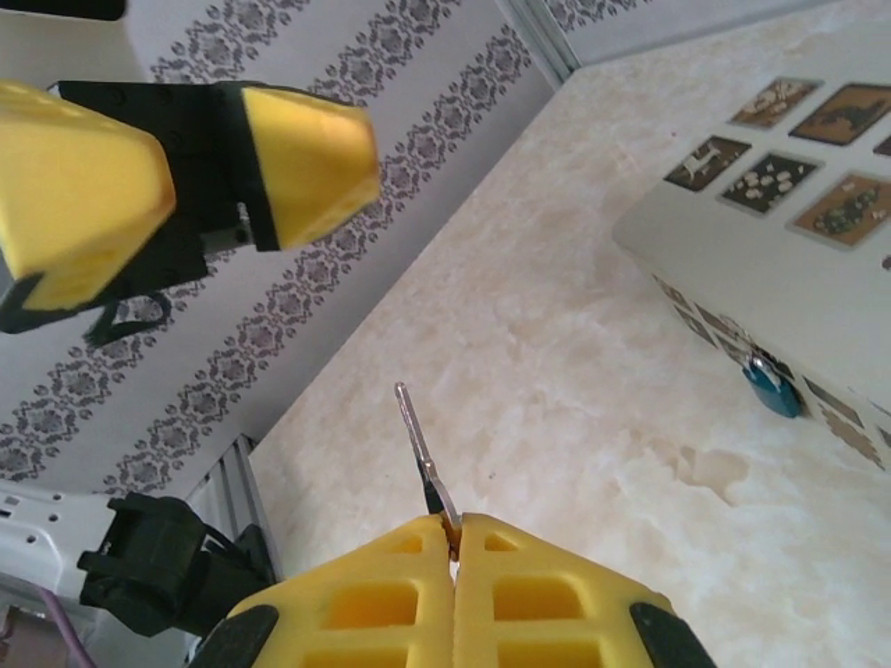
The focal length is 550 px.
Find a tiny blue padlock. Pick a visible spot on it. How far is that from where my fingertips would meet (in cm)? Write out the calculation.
Where the fingertips would meet: pixel (449, 546), depth ≈ 9.3 cm
Tiny blue padlock: pixel (774, 390), depth ≈ 26.5 cm
Ahead = object depth − fingertip depth = 26.5 − 9.3 = 17.2 cm
Right of the fingertips ≈ 16.0 cm
Down from the fingertips ≈ -1.1 cm
Total distance = √(ahead² + right² + down²) = √(17.2² + 16.0² + (-1.1)²) = 23.5 cm
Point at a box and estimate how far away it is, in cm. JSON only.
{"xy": [762, 237], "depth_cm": 25.9}
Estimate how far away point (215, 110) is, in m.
0.202
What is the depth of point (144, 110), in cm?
18.1
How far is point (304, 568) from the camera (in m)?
0.483
